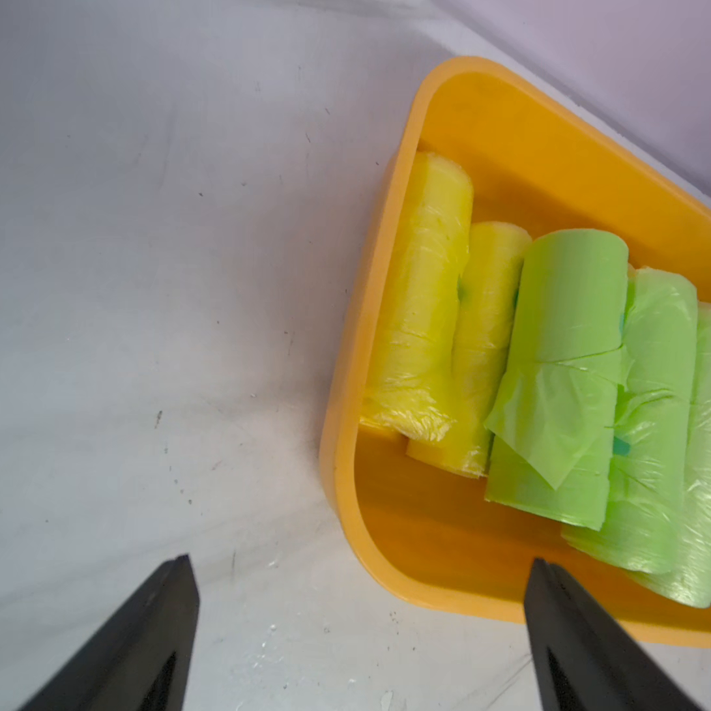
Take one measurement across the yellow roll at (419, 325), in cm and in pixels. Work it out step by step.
Actual span ≈ 13.3 cm
Endpoints: (405, 435), (442, 157)
Span in the image = sqrt((442 - 405)^2 + (435 - 157)^2) = 280 px
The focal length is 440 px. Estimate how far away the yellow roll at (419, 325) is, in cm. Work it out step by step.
Distance from the camera = focal length * actual span / span in the image = 440 * 13.3 / 280 = 20.9 cm
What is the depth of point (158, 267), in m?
0.211
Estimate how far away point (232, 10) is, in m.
0.249
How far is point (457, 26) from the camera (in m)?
0.325
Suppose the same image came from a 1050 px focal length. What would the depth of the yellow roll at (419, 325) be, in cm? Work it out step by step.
Distance from the camera = focal length * actual span / span in the image = 1050 * 13.3 / 280 = 49.9 cm
